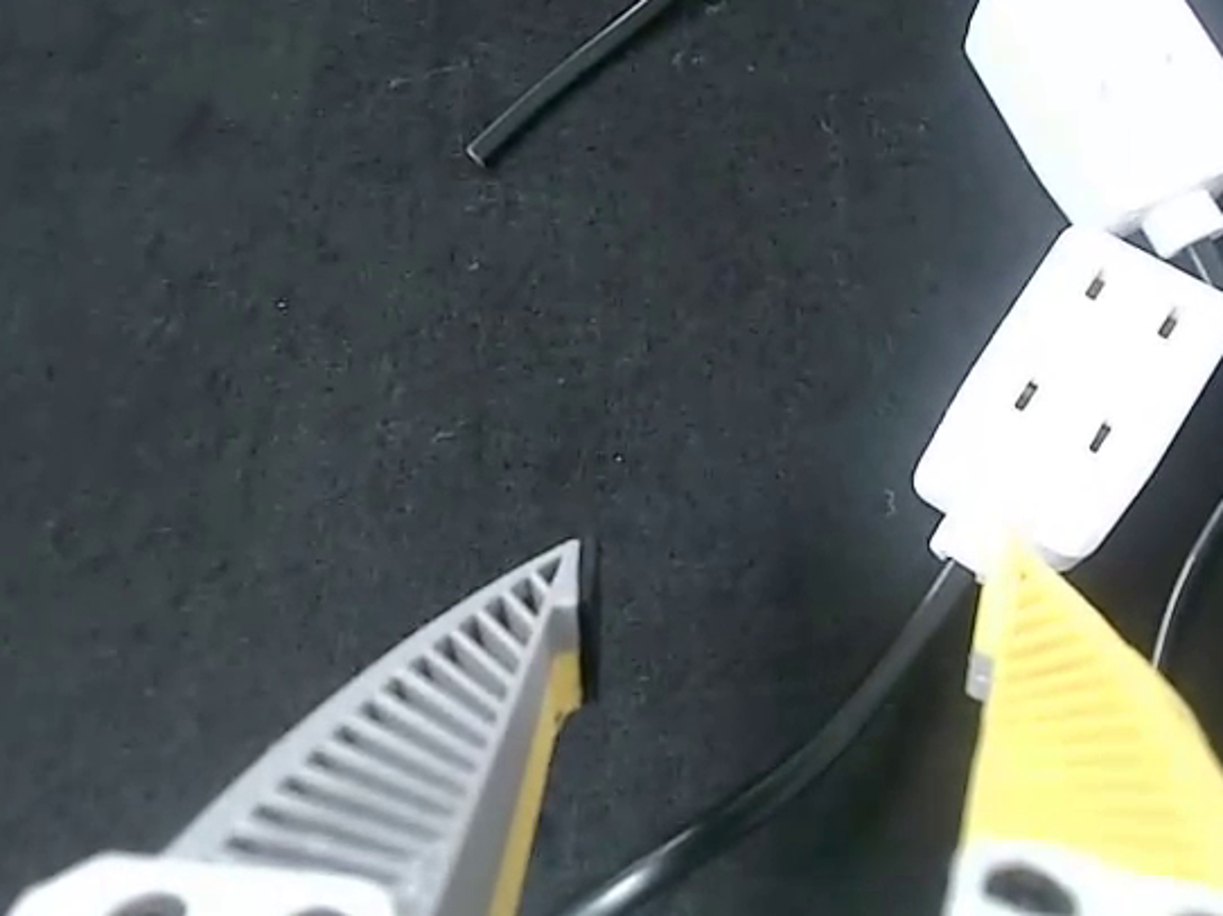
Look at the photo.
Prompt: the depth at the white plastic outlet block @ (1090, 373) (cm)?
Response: Roughly 15.8 cm.

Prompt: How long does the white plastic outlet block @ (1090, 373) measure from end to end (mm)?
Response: Looks like 57 mm.

